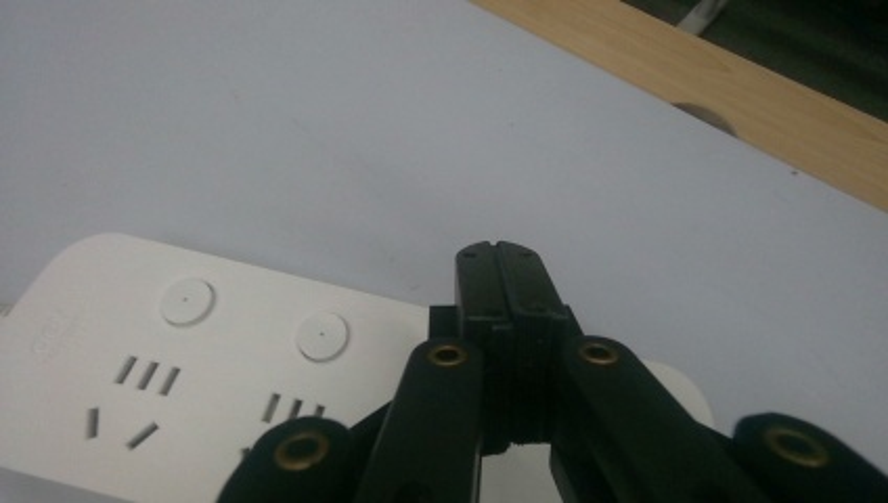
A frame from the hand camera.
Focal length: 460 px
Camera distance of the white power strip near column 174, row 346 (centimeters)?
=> 13cm.
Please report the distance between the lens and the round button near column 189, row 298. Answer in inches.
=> 5in.
